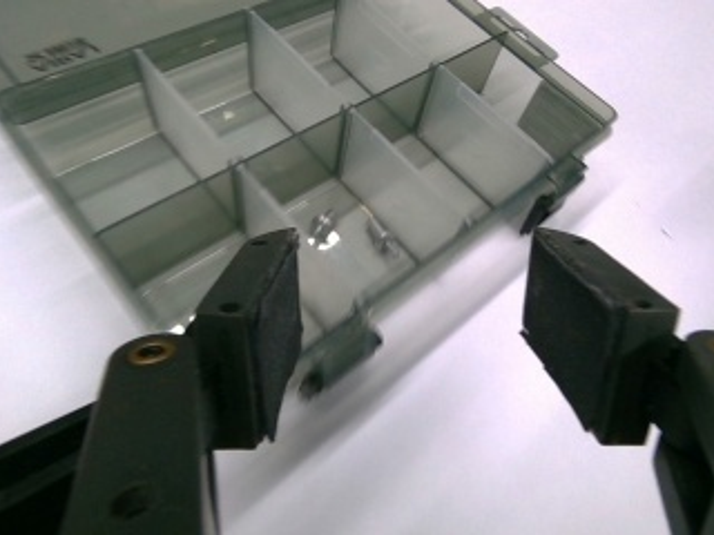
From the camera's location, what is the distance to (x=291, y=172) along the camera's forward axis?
18.3 cm

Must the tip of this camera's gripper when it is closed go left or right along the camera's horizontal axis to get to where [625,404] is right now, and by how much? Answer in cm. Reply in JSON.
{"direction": "right", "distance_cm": 2.7}

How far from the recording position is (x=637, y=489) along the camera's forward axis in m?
0.165

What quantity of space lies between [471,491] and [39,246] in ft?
0.573

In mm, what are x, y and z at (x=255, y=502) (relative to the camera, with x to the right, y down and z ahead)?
(-31, 72, 149)

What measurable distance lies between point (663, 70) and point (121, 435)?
35.3 centimetres

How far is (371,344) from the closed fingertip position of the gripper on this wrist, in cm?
4.5

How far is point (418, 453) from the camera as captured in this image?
16.2 centimetres

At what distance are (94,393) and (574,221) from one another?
0.675ft

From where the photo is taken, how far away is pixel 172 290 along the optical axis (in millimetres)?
177

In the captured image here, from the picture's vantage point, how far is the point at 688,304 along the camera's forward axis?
0.207m

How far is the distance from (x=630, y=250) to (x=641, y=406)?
0.546 feet

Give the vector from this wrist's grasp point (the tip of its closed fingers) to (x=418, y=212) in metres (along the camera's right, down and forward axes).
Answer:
(0.007, -0.022, 0.067)

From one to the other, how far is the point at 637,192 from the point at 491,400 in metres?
0.141

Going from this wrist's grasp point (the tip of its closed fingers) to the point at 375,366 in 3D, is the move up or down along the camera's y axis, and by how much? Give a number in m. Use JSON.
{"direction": "down", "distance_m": 0.034}

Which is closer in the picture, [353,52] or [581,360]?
[581,360]

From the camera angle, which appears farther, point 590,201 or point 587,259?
point 590,201

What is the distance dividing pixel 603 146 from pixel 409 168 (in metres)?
0.143

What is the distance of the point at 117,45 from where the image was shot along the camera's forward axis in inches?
8.21

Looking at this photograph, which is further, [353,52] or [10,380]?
[353,52]

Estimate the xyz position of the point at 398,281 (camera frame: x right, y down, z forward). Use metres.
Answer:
(0.013, 0.004, 0.146)

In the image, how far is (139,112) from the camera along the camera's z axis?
0.214 metres

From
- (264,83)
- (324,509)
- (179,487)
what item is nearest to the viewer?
(179,487)

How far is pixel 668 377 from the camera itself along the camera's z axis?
0.231 ft

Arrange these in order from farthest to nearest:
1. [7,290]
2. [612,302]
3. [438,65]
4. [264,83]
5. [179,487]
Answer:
[264,83]
[438,65]
[7,290]
[612,302]
[179,487]

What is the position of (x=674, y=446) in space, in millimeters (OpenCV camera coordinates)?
(47, 26, 68)

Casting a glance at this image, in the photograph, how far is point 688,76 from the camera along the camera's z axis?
293mm
